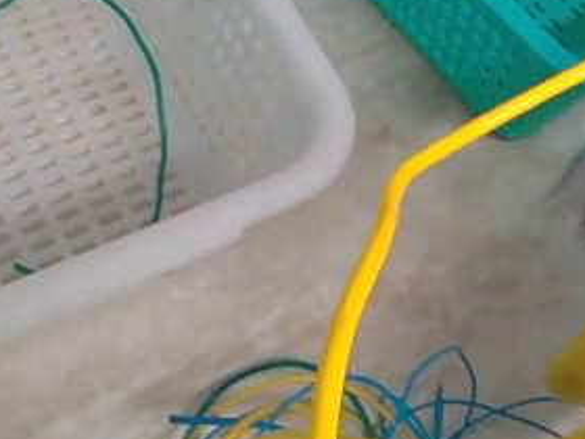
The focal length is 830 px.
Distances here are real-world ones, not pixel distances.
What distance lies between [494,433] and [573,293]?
8.3 centimetres

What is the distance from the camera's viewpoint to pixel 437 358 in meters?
0.372

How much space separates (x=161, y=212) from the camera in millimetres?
384

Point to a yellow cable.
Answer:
(579, 76)

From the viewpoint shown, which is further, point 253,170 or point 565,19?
point 565,19

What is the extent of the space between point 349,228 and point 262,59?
10.6 cm

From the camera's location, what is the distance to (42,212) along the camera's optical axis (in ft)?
1.223

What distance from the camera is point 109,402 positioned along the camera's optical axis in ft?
1.132

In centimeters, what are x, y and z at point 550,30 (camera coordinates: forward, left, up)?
(46.9, -15.1, 11.0)

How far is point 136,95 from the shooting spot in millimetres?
407

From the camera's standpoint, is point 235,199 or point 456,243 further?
point 456,243

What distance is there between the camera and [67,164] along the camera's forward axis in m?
0.385

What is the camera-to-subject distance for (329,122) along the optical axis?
0.295 metres

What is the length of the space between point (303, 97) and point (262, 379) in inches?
4.97

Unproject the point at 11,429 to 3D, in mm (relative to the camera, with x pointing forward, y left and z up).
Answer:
(335, 112, -84)

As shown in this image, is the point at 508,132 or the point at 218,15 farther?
the point at 508,132

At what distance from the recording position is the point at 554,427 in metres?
0.363

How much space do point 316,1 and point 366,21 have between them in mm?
31
